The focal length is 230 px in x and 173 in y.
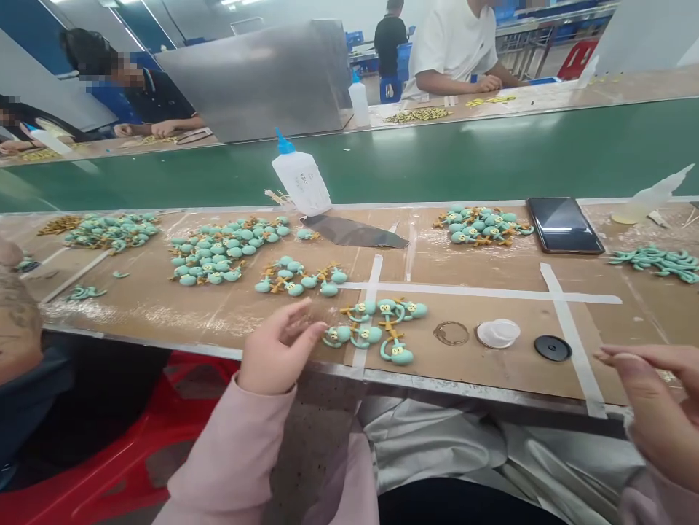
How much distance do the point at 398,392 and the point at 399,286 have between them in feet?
0.686

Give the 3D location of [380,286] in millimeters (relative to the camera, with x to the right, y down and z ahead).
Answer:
(49, 48, 357)

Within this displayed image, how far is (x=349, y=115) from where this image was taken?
0.978 metres

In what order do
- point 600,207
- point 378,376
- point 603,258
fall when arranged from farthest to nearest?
point 600,207 > point 603,258 > point 378,376

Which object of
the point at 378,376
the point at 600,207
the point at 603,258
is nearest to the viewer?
the point at 378,376

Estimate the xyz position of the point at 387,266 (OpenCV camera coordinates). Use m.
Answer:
(0.065, 0.008, 0.388)

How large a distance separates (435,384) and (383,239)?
0.296 meters

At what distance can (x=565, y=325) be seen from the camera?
0.261 metres

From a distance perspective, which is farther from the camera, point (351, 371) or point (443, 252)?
point (443, 252)

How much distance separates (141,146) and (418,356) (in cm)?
191.8

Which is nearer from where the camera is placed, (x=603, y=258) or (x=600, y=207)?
(x=603, y=258)

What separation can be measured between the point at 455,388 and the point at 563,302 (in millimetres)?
200

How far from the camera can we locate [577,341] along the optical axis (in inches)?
9.74

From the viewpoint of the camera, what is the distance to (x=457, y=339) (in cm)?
27.9

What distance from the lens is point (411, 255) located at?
39.1 cm

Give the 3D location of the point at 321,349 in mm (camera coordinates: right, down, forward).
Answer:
(-36, 154, 314)

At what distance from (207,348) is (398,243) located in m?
0.377

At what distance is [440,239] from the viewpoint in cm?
40.0

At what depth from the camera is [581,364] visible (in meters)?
0.232

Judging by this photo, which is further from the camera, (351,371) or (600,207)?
(600,207)

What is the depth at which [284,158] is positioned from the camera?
42.3 centimetres

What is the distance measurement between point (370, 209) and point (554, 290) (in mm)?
376

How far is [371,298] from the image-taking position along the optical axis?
343mm
